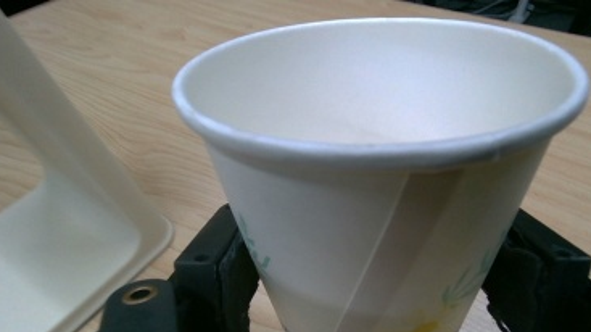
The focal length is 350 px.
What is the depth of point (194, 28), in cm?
39.1
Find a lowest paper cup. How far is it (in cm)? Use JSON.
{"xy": [377, 123], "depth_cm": 9.7}
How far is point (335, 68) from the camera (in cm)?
9.3
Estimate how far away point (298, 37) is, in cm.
8.8
